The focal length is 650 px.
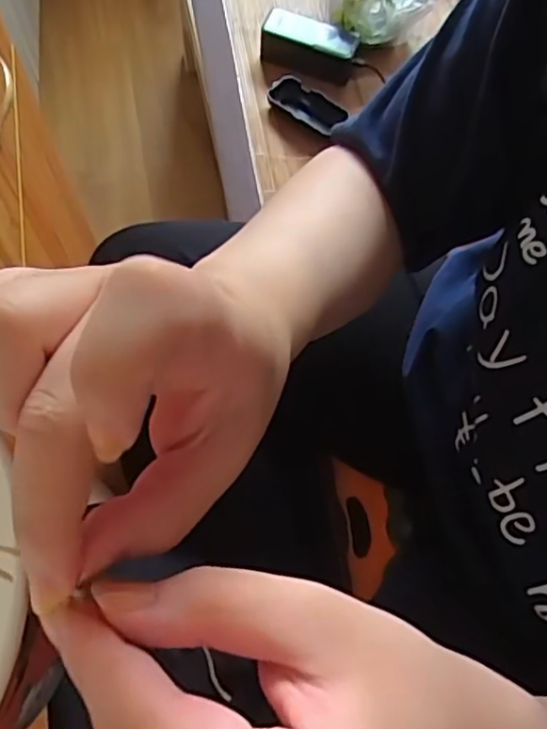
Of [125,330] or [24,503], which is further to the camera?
[24,503]

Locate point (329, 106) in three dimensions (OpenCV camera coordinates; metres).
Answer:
(0.075, -0.343, 0.841)

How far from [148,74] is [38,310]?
4.495 feet

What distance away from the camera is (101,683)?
16.0 cm

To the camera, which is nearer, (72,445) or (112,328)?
(112,328)

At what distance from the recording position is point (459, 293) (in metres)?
0.518

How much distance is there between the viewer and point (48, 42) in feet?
4.159

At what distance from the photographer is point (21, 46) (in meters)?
1.307

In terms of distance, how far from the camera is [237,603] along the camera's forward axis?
177 millimetres

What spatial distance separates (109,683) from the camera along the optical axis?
159 mm

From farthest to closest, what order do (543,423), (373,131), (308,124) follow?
(308,124)
(373,131)
(543,423)

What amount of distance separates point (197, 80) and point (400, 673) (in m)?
1.478

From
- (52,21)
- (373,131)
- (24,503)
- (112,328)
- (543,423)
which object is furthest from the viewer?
(52,21)

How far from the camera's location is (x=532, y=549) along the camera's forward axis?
0.351m

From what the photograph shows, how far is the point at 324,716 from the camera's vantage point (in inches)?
6.34

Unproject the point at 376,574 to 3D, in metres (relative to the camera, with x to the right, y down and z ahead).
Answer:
(0.090, 0.183, 0.583)

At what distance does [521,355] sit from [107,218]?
111.4cm

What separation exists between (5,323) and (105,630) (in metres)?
0.080

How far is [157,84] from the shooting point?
1392 mm

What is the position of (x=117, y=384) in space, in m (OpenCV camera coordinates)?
(-0.033, 0.004, 0.140)

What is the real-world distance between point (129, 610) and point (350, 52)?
0.823 metres

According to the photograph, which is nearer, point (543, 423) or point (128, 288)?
point (128, 288)

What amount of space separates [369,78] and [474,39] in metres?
0.583
